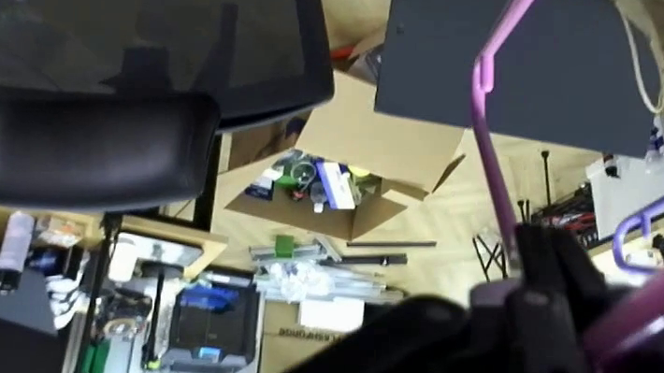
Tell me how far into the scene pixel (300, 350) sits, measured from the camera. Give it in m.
around 4.696m
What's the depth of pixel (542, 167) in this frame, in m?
around 3.123m
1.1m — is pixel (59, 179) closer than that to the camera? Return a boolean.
true
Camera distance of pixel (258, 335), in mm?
around 4602mm
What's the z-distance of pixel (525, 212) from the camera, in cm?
around 353.1cm
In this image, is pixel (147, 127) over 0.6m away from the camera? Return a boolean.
true
